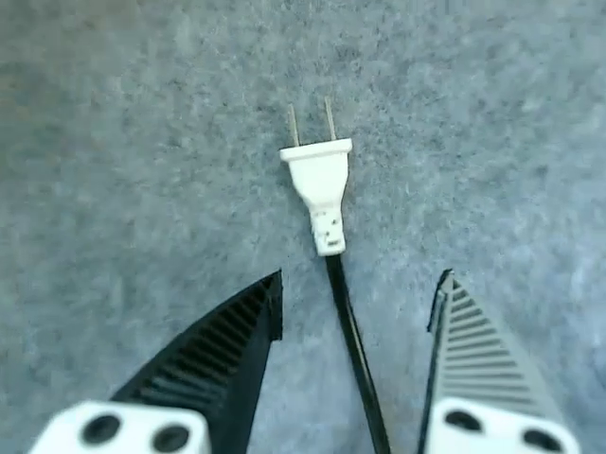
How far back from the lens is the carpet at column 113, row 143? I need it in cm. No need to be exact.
17 cm or so.

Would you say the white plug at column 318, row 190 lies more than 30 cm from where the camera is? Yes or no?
No

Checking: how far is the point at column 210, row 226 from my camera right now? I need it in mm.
The depth is 161 mm.

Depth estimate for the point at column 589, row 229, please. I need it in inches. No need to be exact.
Somewhere near 5 in.

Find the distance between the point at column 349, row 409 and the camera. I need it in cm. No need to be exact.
Depth: 15 cm.

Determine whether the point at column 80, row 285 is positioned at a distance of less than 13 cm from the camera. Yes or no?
No

